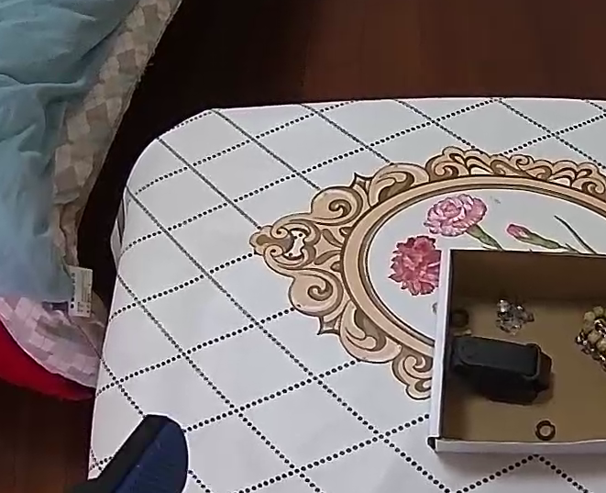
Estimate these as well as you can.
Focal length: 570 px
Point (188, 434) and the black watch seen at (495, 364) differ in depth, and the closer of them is the black watch seen at (495, 364).
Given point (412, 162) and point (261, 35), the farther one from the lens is point (261, 35).
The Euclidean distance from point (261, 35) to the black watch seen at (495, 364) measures 1.112 meters.
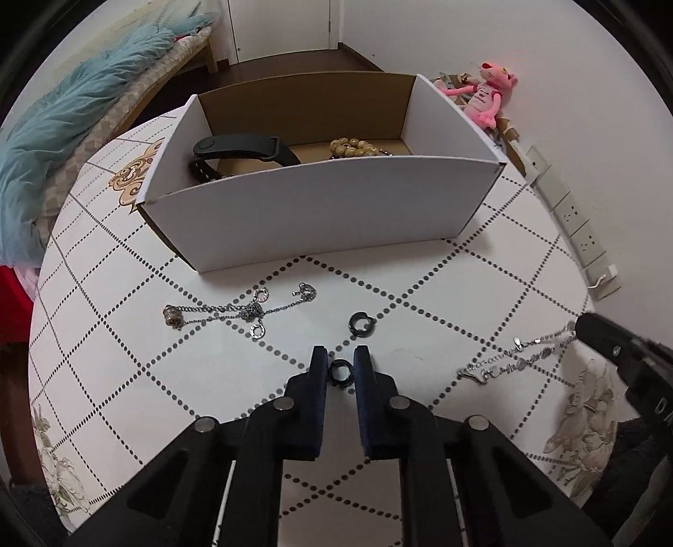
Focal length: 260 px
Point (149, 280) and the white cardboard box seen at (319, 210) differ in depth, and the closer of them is the white cardboard box seen at (319, 210).
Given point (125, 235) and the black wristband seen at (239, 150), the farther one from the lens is point (125, 235).
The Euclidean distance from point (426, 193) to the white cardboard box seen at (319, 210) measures 0.054 meters.
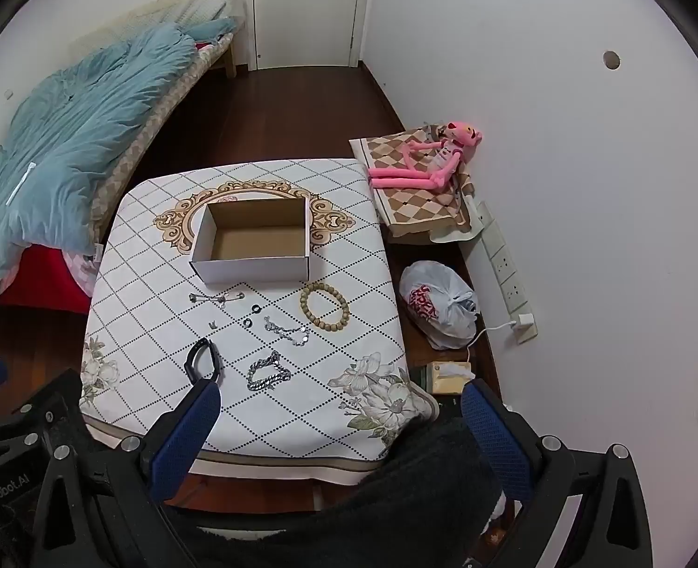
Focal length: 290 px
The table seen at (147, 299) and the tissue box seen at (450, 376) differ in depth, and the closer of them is the table.
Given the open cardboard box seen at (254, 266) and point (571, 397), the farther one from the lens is point (571, 397).
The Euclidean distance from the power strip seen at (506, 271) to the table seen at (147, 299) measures 0.863 meters.
